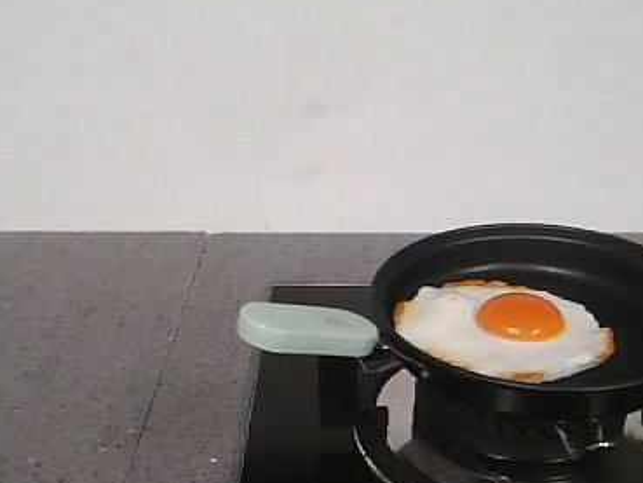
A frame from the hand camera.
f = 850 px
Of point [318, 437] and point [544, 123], point [318, 437] is lower.
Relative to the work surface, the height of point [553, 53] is 14.4 cm.
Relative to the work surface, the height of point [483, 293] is 7.7 cm.
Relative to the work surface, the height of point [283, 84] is 12.3 cm.
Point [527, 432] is 4.0 cm above the work surface.
